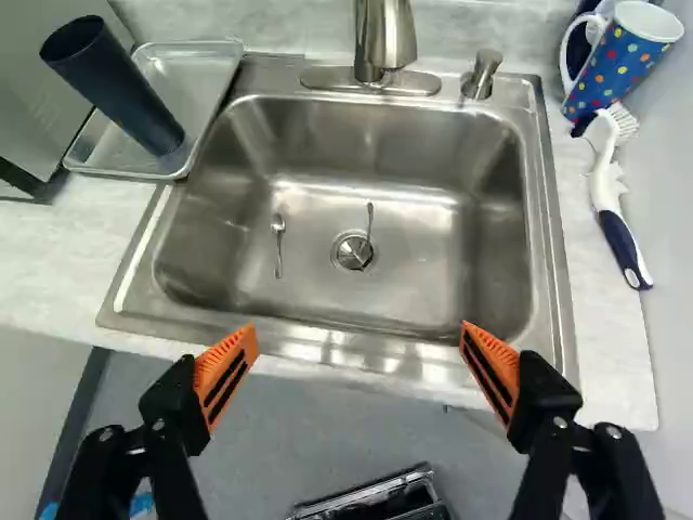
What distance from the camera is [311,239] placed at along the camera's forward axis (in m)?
0.62

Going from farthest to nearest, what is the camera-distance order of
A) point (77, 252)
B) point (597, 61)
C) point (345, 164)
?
point (345, 164) > point (77, 252) > point (597, 61)

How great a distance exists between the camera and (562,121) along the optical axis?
1.438ft

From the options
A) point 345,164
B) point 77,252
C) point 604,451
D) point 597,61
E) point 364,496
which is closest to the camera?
point 604,451

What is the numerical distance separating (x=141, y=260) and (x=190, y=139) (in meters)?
0.23

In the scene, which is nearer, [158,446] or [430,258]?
[158,446]

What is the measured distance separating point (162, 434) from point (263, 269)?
0.52m

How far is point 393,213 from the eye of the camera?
63.6 centimetres

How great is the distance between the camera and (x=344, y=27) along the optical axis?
47.0 cm

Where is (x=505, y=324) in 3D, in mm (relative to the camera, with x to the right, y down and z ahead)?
(214, 76, 373)

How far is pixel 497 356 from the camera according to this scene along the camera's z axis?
0.14 m

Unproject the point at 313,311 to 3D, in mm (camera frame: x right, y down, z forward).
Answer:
(-94, 88, 571)

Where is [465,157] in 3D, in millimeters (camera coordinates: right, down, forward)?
(223, -233, 528)

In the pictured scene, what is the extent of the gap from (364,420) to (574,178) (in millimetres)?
1085

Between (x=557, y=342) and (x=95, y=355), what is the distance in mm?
1667

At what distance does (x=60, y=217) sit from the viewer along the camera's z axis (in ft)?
1.36

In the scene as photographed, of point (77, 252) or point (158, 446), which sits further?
point (77, 252)

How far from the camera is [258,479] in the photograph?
1.03 meters

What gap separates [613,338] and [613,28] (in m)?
0.41

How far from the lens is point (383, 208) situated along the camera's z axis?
0.64 meters

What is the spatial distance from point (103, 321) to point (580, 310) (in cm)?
64.6

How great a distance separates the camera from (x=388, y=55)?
0.807ft

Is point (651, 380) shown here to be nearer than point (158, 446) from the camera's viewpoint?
No
